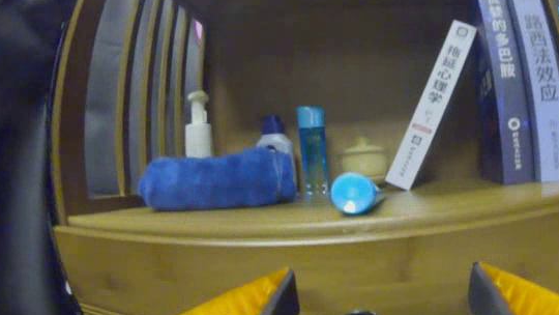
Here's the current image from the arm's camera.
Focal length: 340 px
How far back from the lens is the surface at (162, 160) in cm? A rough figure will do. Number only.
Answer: 37
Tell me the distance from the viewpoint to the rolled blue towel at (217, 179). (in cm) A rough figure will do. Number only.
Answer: 35
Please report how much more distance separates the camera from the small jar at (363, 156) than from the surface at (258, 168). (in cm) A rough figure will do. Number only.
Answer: 9
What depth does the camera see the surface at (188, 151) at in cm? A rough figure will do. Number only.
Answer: 53
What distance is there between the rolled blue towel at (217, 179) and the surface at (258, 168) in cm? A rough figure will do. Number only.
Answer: 5
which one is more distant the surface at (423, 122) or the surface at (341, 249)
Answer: surface at (423, 122)
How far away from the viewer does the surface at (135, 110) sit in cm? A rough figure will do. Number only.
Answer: 43
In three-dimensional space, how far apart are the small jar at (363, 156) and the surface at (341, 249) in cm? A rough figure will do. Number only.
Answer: 27
